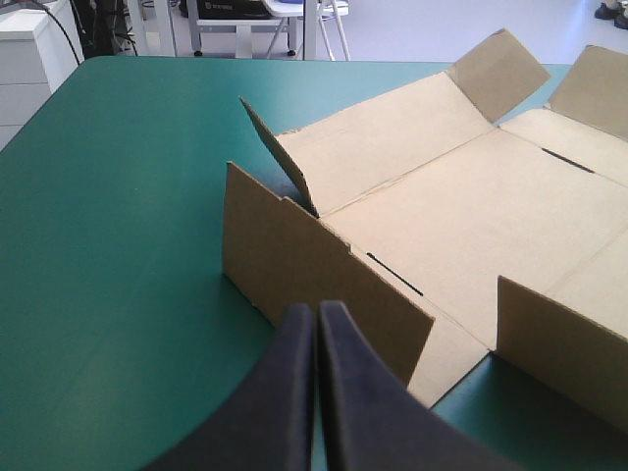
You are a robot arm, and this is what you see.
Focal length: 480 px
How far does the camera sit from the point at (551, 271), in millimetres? 403 millimetres
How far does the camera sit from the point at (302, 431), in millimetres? 69 millimetres
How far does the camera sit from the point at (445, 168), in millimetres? 522 millimetres
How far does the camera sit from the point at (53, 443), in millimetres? 281 millimetres
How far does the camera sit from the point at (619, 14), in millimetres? 3049 millimetres
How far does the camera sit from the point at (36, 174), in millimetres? 489 millimetres
